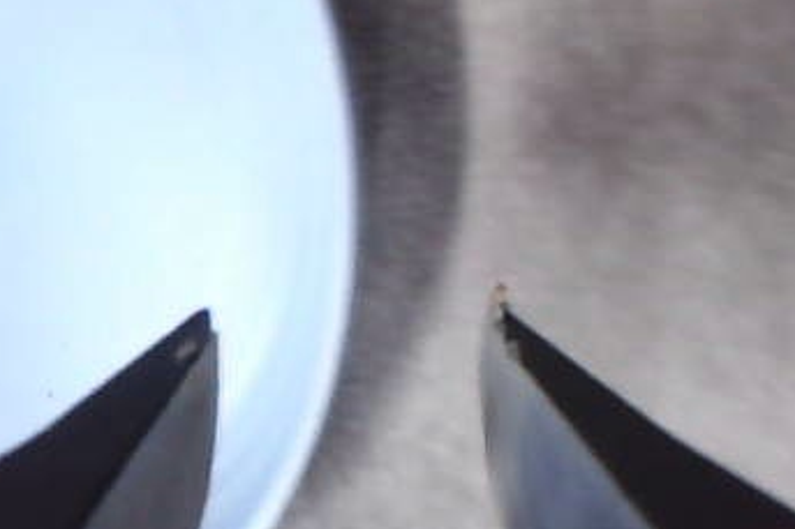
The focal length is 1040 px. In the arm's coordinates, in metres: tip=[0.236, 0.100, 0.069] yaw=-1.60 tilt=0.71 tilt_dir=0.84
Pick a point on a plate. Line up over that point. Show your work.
Plate: pixel (21, 91)
Where the gripper would land: (559, 331)
Error right in the image ≈ -0.128 m
Error up in the image ≈ 0.046 m
Image right, in the arm's axes = (cos(yaw), sin(yaw)) = (cos(-1.60), sin(-1.60)) = (-0.029, -1.000)
Image up, in the arm's axes = (-sin(yaw), cos(yaw)) = (1.000, -0.029)
Move = error right · image right + error up · image up = -0.128 · (-0.029, -1.000) + 0.046 · (1.000, -0.029) = (0.050, 0.127) m
New position = tip + move = (0.236, 0.100) + (0.050, 0.127) = (0.286, 0.227) m
Distance to move = √(0.050² + 0.127²) = 0.136 m
Lined up before the move (within 0.02 m)? 0.136 ≥ 0.02, so no
